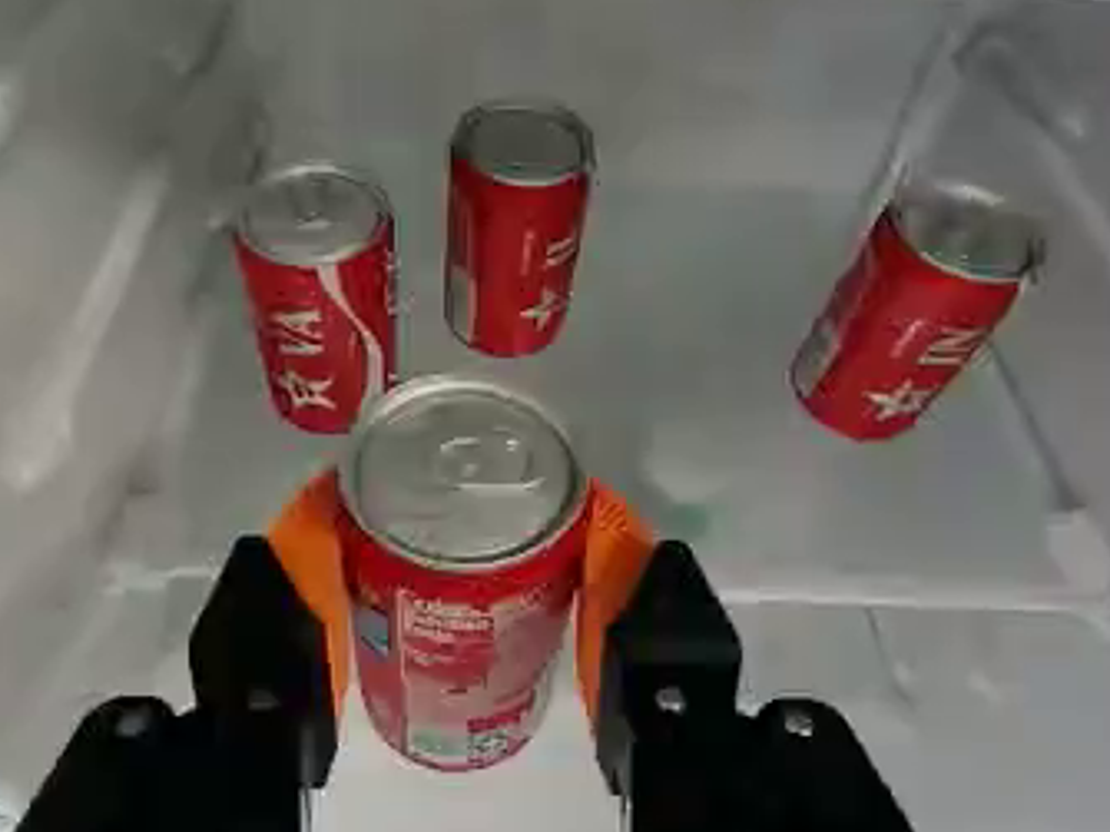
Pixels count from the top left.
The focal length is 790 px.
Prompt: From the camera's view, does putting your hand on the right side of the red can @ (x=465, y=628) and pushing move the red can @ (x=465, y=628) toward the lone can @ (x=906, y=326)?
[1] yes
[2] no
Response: [2] no

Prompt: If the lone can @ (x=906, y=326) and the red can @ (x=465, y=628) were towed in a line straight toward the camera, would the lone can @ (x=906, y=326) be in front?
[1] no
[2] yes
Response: [1] no

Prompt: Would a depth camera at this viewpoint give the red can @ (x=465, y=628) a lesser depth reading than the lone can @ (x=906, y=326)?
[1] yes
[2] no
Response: [1] yes

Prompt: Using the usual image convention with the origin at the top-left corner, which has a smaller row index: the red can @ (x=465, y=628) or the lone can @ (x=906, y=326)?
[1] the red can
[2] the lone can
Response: [2] the lone can

